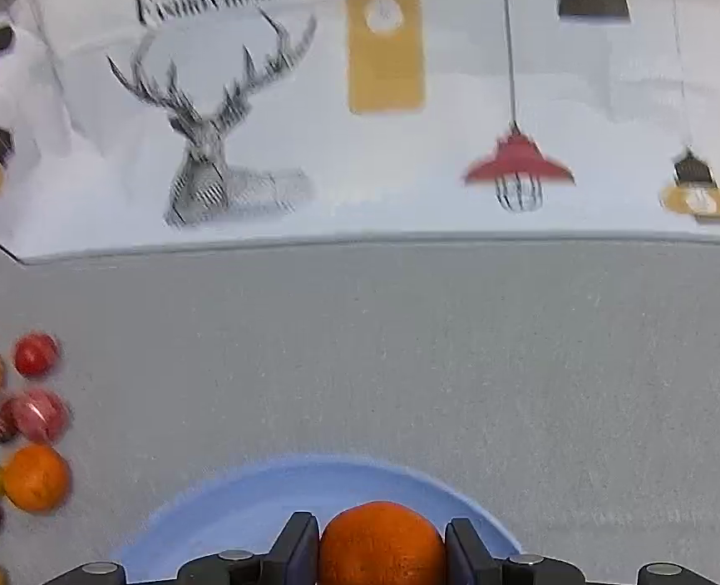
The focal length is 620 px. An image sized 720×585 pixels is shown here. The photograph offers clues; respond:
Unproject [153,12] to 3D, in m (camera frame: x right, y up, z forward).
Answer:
(-0.185, 0.258, 0.498)

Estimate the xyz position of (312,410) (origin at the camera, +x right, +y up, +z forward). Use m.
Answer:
(-0.025, -0.061, 0.320)

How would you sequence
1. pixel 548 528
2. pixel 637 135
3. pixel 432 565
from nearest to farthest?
pixel 432 565, pixel 548 528, pixel 637 135

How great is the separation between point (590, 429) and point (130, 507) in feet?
0.77

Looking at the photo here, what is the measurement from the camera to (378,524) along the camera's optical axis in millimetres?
129

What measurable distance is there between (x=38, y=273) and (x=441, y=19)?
381 mm

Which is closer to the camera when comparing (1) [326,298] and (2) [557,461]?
(2) [557,461]

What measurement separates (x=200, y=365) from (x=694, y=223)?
341 millimetres

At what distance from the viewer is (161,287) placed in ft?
1.39

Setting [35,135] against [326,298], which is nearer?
[326,298]

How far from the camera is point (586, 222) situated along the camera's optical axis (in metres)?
0.40

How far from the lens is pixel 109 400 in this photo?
1.138ft

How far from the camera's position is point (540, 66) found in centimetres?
44.7

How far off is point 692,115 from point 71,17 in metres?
0.55

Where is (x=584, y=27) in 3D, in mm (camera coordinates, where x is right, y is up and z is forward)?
(170, 213, 431)

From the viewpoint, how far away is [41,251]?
0.48 m

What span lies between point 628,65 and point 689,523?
13.70 inches

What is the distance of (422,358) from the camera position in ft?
1.10

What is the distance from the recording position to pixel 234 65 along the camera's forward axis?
506mm

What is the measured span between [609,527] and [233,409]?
0.20 meters

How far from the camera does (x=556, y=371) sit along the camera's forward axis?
0.31m

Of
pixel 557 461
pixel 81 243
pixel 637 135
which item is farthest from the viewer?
pixel 81 243

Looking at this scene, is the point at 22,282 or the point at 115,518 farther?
the point at 22,282
